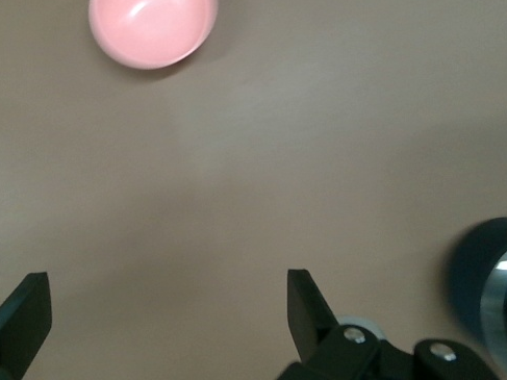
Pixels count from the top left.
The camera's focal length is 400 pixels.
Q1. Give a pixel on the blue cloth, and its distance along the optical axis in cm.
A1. Not in view

Q2. how much further forward from the jaw tips to the dark pot
A rough figure will do.
A2. 22 centimeters

